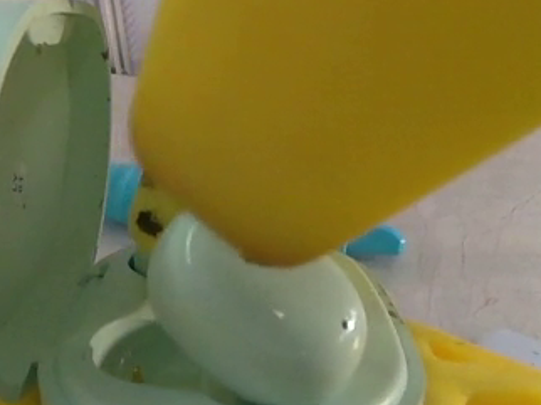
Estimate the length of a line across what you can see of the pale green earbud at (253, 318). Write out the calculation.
True span ≈ 2.0 cm
Endpoints: (148, 286), (363, 352)
Span in pixels = sqrt((363 - 148)^2 + (352 - 286)^2) = 225 px
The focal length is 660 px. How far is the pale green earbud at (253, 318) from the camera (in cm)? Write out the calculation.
Distance = focal length * true span / span in pixels = 660 * 2.0 / 225 = 5.9 cm
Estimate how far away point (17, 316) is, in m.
0.07
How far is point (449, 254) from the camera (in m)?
0.44
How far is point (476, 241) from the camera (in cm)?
44.9
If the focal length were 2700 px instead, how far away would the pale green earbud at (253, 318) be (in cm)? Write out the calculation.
Distance = focal length * true span / span in pixels = 2700 * 2.0 / 225 = 24.0 cm
